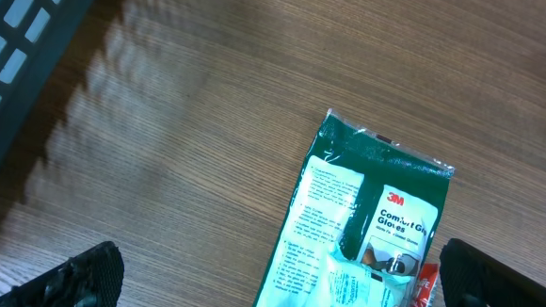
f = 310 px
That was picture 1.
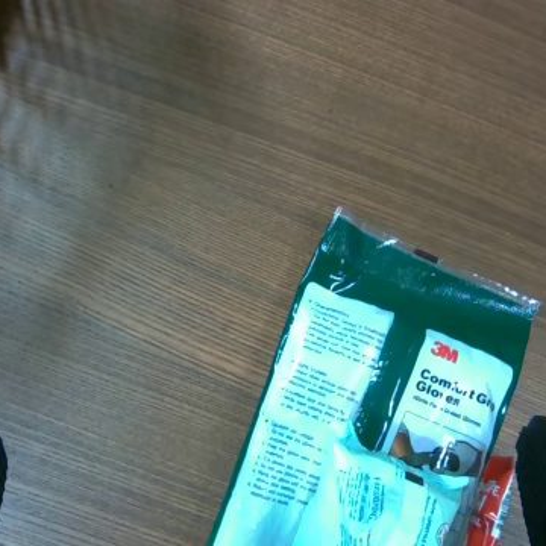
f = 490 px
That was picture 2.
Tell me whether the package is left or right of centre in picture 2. right
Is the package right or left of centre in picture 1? right
